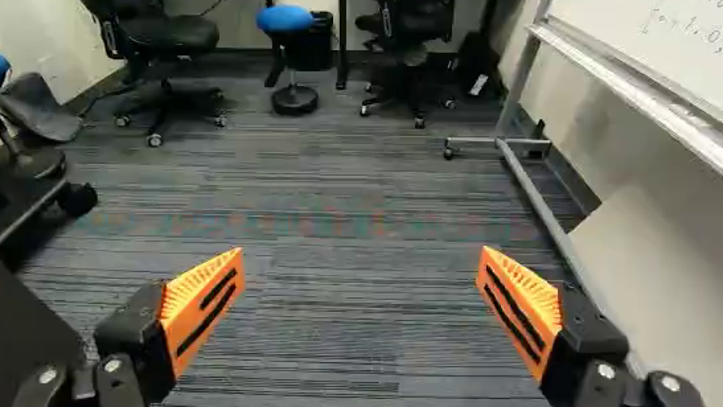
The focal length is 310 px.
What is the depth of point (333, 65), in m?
2.761
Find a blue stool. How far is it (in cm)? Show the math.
Position in the image: (286, 23)
Edge pixels: (284, 5), (290, 114)
Size in the image = √((290 - 284)² + (114 - 5)²) = 109 px
Real size ≈ 61.7 cm
Distance = focal length · real size / size in the image = 310 · 61.7 / 109 = 175.5 cm
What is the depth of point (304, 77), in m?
2.557
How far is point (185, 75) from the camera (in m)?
2.550
